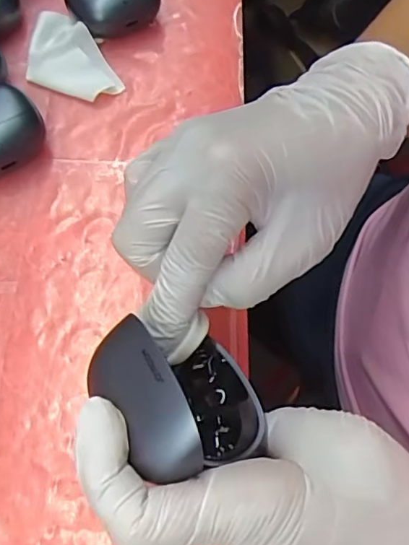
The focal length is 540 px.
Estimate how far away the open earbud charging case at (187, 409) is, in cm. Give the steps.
Endpoints: (125, 316), (216, 467)
Real size: about 6.4 cm
Apparent size = sqrt((216 - 125)^2 + (467 - 316)^2) = 176 px
Depth = focal length * real size / apparent size = 540 * 6.4 / 176 = 19.6 cm
